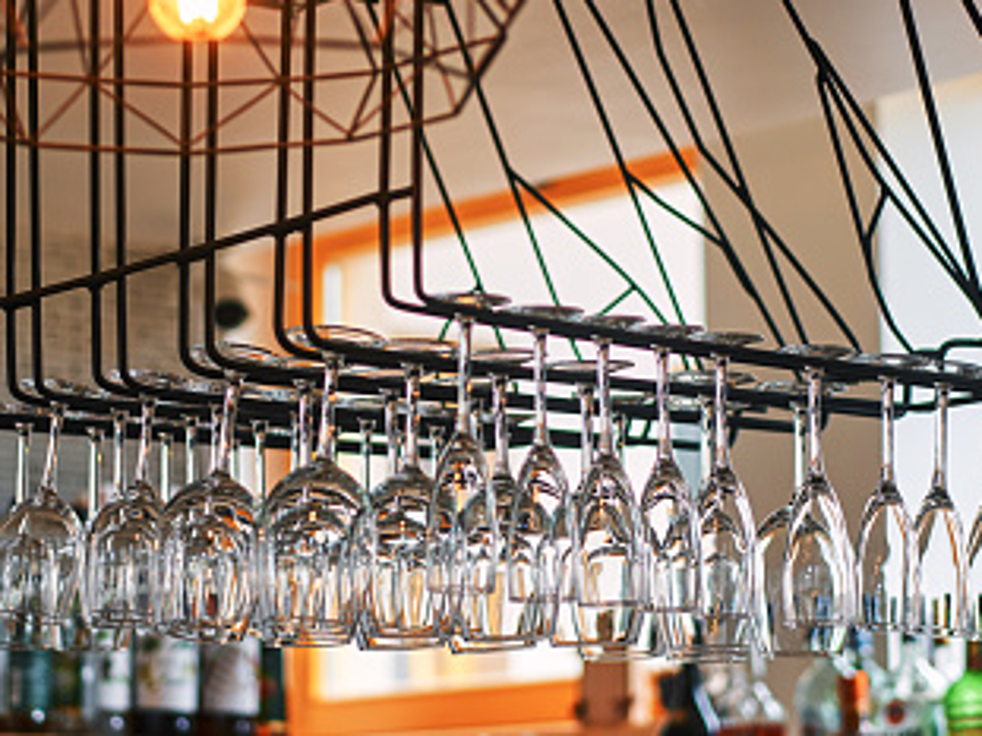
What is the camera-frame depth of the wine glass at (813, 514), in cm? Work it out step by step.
Opposite edges: (808, 373), (807, 656)
Physical span across the line of sight ≈ 23.7 cm
Span in pixels = √((808 − 807)² + (656 − 373)²) = 283 px
Focal length ≈ 2530 px
Depth = focal length × physical span / span in pixels = 2530 × 23.7 / 283 = 211.9 cm
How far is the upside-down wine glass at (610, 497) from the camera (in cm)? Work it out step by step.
Opposite edges: (608, 341), (608, 656)
Physical span across the line of sight ≈ 24.7 cm
Span in pixels = 656 − 341 = 315 px
Depth = focal length × physical span / span in pixels = 2530 × 24.7 / 315 = 198.4 cm
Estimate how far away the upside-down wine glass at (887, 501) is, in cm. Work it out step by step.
Opposite edges: (885, 379), (884, 631)
Physical span across the line of sight ≈ 21.2 cm
Span in pixels = √((885 − 884)² + (631 − 379)²) = 252 px
Depth = focal length × physical span / span in pixels = 2530 × 21.2 / 252 = 212.8 cm
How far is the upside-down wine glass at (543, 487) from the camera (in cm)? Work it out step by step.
Opposite edges: (539, 331), (543, 638)
Physical span across the line of sight ≈ 24.1 cm
Span in pixels = √((543 − 539)² + (638 − 331)²) = 307 px
Depth = focal length × physical span / span in pixels = 2530 × 24.1 / 307 = 198.6 cm
